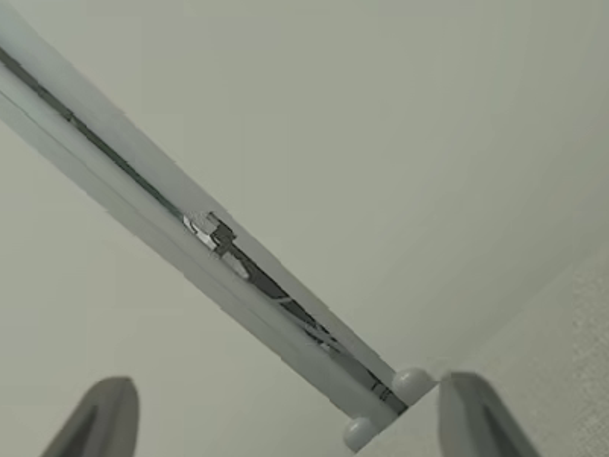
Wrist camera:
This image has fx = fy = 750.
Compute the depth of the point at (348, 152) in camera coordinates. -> around 707 mm
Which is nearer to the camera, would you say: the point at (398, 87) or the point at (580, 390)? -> the point at (580, 390)
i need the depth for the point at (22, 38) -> around 663 mm
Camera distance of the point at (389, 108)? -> around 697 mm
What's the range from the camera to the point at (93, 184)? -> around 694 mm
